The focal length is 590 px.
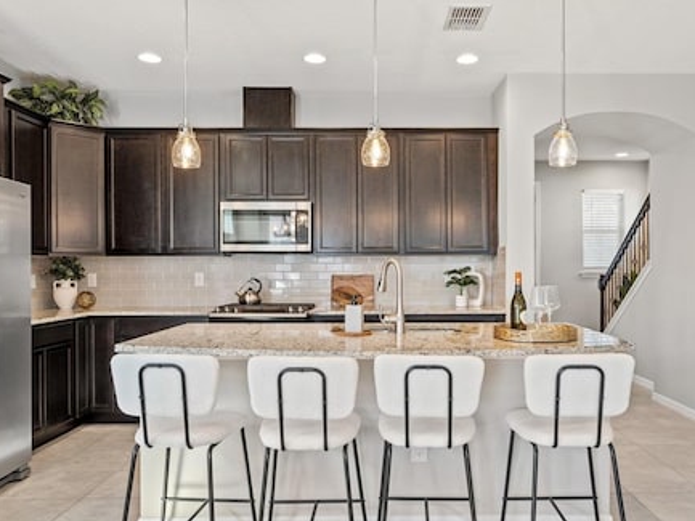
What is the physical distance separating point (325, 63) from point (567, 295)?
520 cm

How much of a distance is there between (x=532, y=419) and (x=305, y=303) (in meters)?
3.20

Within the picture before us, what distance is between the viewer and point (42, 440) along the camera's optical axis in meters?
4.46

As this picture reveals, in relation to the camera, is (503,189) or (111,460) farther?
(503,189)

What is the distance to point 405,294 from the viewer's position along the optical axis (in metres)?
5.52

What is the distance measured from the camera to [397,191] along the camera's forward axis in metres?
5.29

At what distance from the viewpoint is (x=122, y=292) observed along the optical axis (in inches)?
225

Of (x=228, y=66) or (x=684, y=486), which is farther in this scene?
(x=228, y=66)

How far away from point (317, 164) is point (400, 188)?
0.78 m

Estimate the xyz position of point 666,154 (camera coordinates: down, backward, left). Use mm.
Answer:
(-993, -5320, -2993)

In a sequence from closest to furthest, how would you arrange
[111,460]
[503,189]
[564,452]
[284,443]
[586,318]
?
[284,443]
[564,452]
[111,460]
[503,189]
[586,318]

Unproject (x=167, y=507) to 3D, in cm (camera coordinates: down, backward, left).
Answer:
(121, -292, 87)

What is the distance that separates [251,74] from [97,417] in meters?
3.16

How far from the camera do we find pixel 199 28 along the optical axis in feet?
13.2

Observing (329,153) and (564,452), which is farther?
(329,153)

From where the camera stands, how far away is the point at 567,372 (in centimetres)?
225

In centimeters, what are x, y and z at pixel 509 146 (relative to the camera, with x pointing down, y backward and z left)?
(-94, -479, -134)

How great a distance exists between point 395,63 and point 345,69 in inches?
17.6

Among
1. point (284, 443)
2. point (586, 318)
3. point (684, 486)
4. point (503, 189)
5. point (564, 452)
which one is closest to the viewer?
point (284, 443)

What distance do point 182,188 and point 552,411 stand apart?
4081mm

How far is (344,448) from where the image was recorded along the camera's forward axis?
239 cm

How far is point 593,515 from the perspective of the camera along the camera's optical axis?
9.04 feet

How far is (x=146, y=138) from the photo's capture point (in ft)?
17.8
